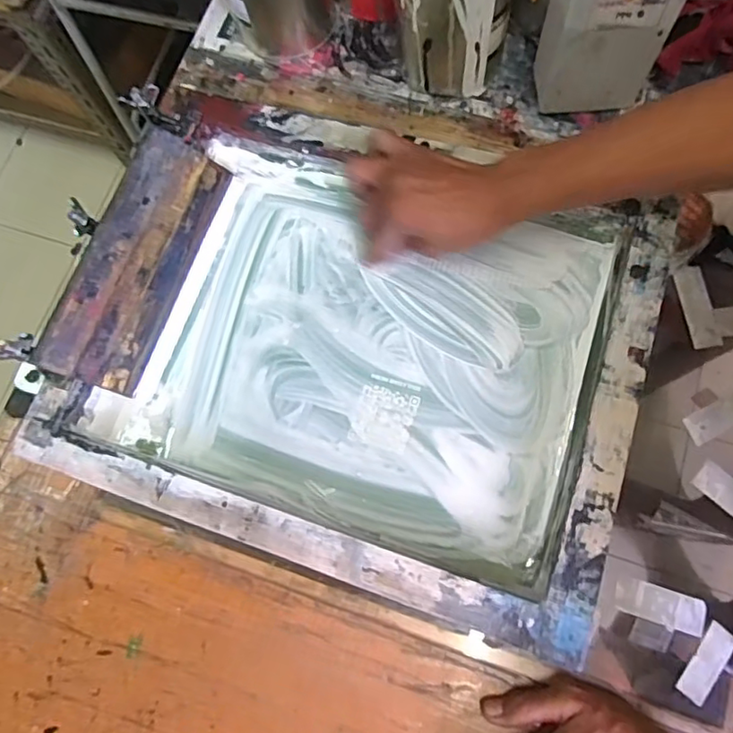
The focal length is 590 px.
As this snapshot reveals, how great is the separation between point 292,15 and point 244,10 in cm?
4.8

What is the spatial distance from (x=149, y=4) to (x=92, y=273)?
0.581 m

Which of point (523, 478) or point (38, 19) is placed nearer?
point (523, 478)

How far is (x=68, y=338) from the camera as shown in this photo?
0.486m

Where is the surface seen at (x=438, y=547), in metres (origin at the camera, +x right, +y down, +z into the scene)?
(0.057, 0.138, 0.459)

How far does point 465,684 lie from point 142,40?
1168 millimetres

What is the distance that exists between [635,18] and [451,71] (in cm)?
17.0

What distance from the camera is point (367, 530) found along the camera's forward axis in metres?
0.473

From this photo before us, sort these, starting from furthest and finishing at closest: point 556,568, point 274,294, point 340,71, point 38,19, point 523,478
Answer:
1. point 38,19
2. point 340,71
3. point 274,294
4. point 523,478
5. point 556,568

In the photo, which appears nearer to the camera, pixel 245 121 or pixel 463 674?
pixel 463 674

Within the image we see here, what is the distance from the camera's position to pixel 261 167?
0.571 metres

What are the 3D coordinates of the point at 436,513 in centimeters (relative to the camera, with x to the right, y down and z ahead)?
(5.6, 11.3, 46.4)

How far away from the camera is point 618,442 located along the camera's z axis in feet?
1.353

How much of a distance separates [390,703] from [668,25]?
0.589 m

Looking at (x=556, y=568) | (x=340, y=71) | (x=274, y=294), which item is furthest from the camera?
(x=340, y=71)

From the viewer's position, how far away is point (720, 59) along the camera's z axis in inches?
21.62

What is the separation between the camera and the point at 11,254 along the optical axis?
1447 millimetres

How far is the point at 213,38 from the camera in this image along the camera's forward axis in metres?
0.620

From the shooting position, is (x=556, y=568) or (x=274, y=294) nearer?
(x=556, y=568)

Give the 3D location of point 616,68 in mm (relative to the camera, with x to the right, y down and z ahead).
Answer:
(229, -273, 508)

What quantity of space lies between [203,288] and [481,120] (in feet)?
1.049

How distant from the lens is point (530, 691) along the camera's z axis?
451 mm

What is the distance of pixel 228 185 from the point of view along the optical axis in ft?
1.833
